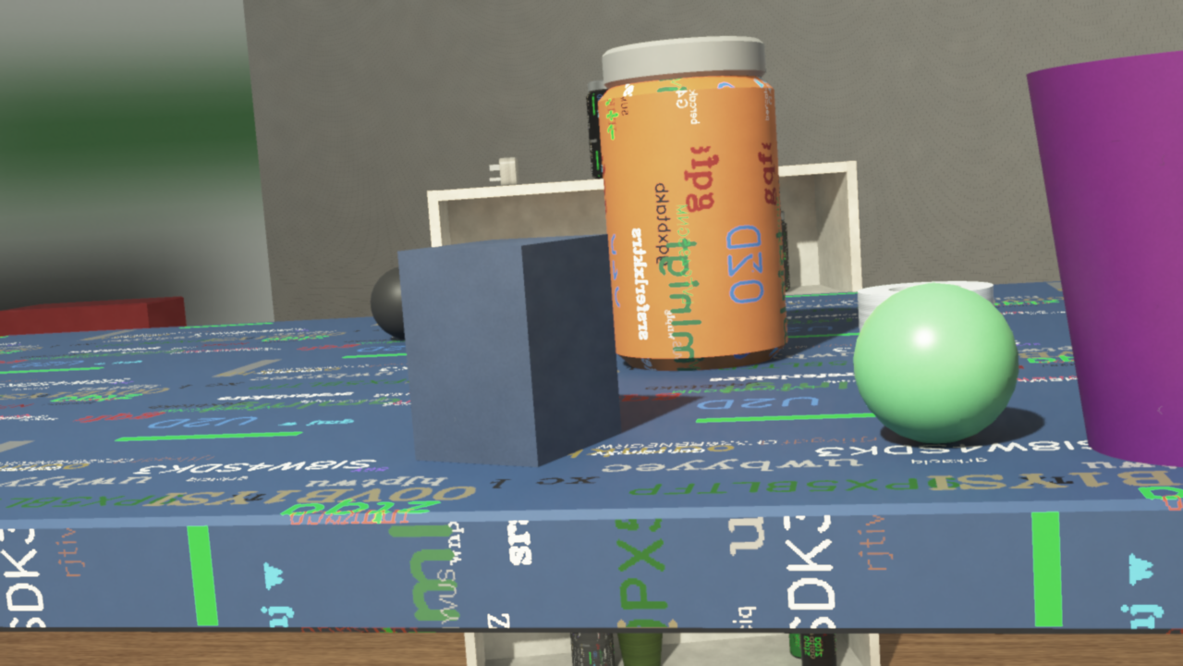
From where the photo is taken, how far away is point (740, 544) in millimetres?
297

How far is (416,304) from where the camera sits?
0.37 metres

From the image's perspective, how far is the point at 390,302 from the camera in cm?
68.5

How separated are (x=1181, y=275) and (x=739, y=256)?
22.6 cm

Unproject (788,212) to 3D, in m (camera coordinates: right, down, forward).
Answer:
(0.316, -0.193, 2.087)

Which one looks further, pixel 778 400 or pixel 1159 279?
pixel 778 400

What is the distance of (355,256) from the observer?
510.7 cm

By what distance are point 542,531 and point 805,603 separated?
63 millimetres

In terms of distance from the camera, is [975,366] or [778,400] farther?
[778,400]

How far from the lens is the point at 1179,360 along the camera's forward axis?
11.77 inches

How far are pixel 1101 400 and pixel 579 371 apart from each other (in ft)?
0.46

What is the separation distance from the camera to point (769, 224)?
1.692 feet

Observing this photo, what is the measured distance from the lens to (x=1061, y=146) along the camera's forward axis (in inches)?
12.27

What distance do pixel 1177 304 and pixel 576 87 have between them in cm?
400.4

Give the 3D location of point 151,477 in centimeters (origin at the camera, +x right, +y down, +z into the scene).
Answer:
(-12.8, 4.2, 37.9)

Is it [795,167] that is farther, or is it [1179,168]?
[795,167]

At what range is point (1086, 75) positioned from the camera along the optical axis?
29.8 centimetres
